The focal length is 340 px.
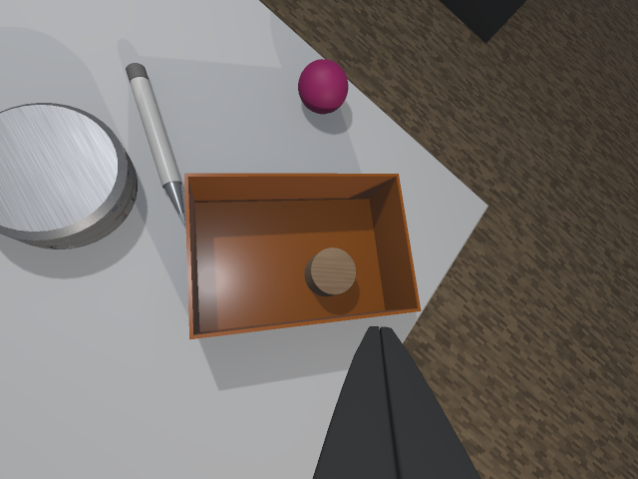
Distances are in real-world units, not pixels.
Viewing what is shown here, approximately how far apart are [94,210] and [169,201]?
2.07 inches

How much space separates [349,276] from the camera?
0.783 feet

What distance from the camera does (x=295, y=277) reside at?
9.89 inches

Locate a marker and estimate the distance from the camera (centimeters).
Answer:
(157, 135), 23.8 centimeters

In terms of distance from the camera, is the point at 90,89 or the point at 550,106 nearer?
the point at 90,89

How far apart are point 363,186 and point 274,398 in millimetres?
159

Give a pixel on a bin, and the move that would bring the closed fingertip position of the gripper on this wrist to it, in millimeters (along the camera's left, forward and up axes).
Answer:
(278,243), offset (53, 118, 34)

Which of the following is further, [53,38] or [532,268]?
[532,268]

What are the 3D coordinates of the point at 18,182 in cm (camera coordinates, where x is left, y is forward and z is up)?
(16.6, 19.1, 3.2)

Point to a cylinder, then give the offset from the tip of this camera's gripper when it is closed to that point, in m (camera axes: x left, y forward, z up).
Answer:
(330, 272), offset (0.015, 0.100, 0.015)

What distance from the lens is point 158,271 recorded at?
23.1 cm

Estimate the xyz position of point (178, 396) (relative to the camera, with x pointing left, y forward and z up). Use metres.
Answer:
(0.089, 0.218, -0.100)

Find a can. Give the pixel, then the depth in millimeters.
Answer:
(62, 177), 197 millimeters

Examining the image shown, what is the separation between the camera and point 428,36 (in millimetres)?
1256

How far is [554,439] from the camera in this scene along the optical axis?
102.9 centimetres

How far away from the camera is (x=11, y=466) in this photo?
0.190m

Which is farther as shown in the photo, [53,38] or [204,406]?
[53,38]

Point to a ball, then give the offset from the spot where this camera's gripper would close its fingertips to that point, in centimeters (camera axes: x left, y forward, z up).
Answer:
(323, 86), offset (2.0, 11.9, 15.1)

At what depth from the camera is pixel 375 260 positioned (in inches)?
10.64

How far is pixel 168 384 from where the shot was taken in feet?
0.717

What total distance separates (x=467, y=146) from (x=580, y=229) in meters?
0.519

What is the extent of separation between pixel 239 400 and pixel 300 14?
1.237 m
